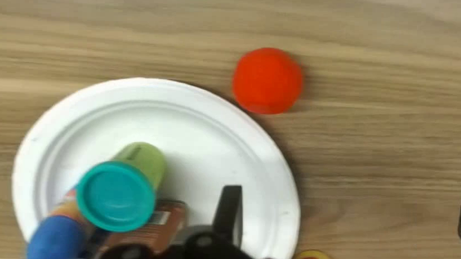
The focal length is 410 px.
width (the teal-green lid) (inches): 2
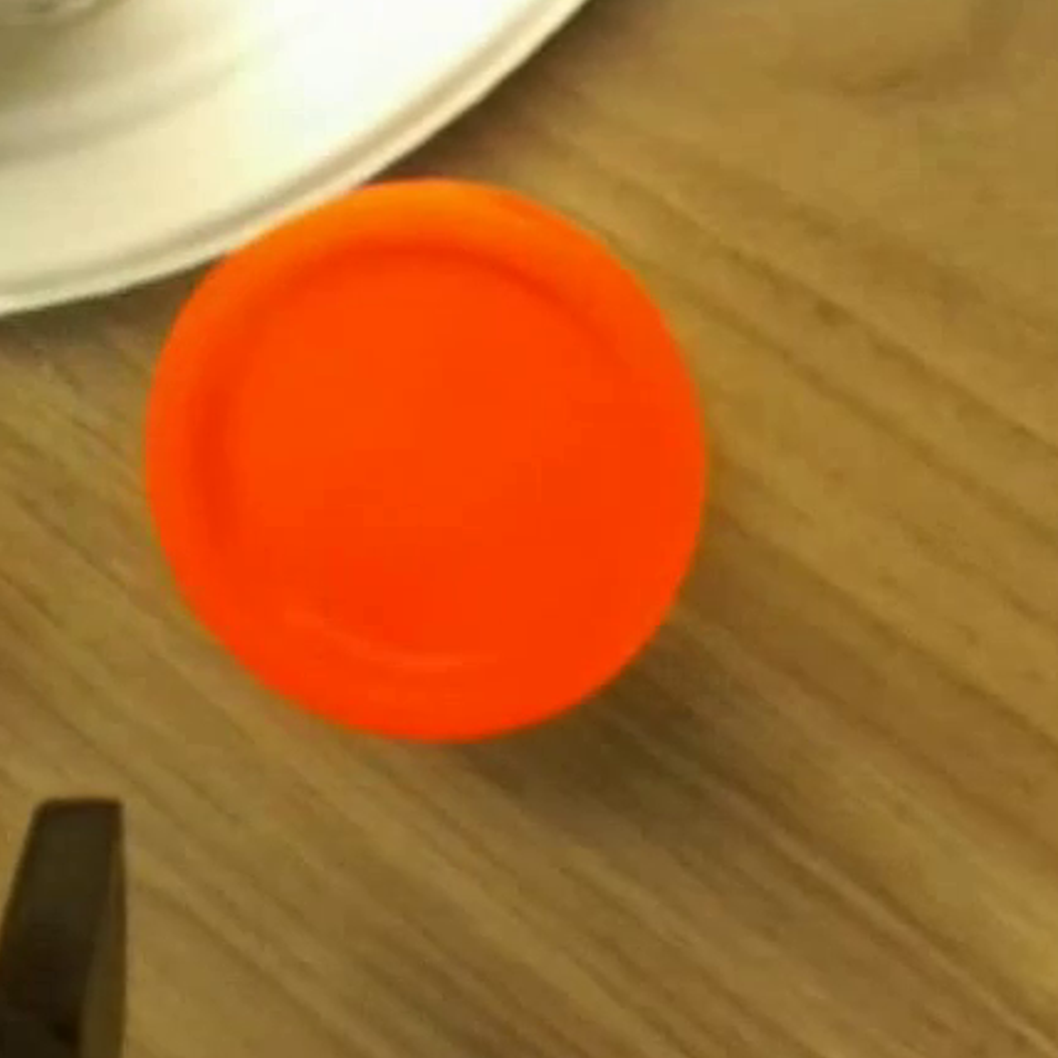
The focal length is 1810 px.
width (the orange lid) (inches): 2
